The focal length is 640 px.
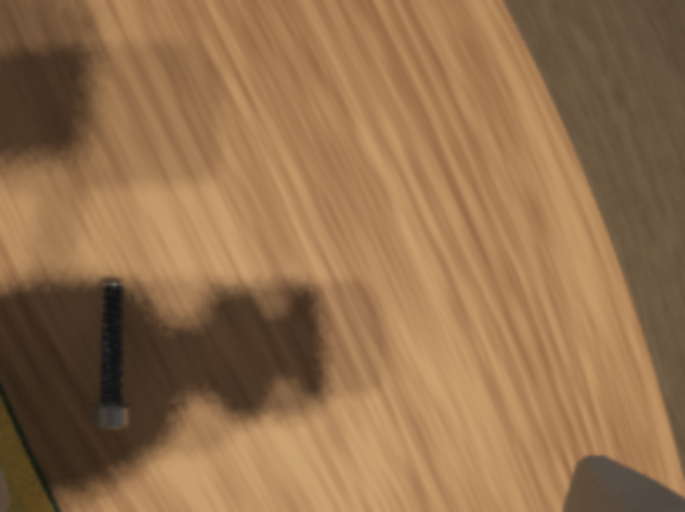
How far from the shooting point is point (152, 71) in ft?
0.675

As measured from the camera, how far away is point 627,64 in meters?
1.196

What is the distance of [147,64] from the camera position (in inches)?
8.08

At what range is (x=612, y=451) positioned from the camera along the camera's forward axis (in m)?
0.253

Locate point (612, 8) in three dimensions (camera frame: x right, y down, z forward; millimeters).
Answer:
(567, -525, 1195)

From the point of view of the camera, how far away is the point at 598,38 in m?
1.178

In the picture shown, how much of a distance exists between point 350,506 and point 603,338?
4.93 inches

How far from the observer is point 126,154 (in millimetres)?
202

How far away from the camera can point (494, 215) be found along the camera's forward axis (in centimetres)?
23.9

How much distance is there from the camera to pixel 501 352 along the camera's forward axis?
9.37 inches

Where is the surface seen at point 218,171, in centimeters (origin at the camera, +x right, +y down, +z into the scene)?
(-4.1, -2.9, 21.1)
